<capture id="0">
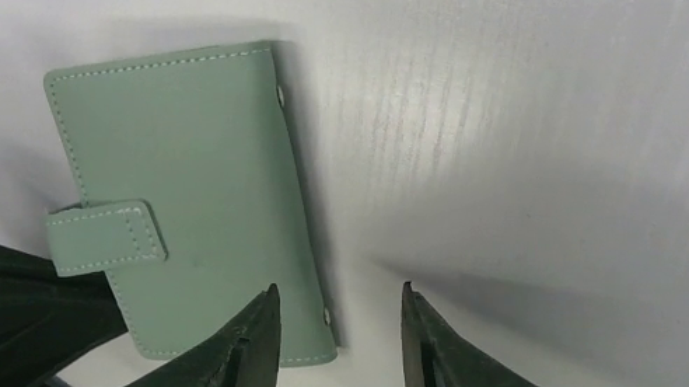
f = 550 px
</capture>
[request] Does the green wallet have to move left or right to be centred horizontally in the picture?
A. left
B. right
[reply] B
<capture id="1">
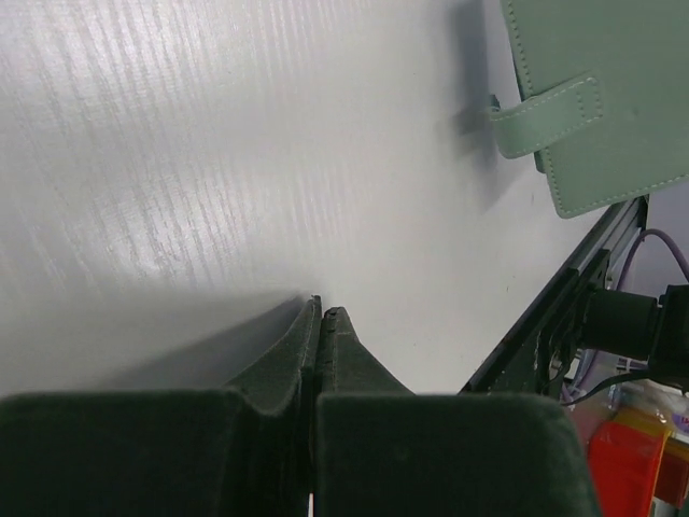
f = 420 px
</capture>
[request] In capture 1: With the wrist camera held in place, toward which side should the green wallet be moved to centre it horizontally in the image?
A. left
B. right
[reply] A
